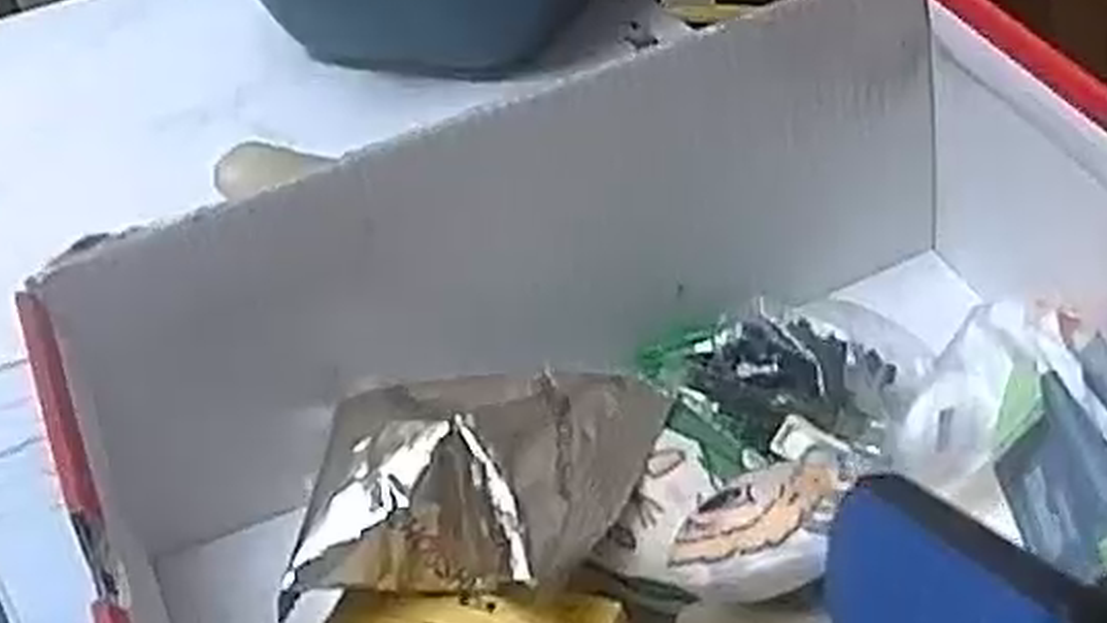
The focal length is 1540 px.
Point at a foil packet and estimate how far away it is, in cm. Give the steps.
Pixel: (452, 485)
Edge pixels: (310, 504), (646, 466)
Size in the image = √((646 - 310)² + (504 - 466)²) = 338 px
True size ≈ 8.6 cm
Depth = focal length × true size / size in the image = 1540 × 8.6 / 338 = 39.2 cm
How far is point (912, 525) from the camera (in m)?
0.109
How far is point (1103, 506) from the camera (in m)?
0.322
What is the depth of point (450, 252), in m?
0.435
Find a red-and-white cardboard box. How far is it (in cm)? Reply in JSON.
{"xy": [875, 141], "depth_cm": 45.9}
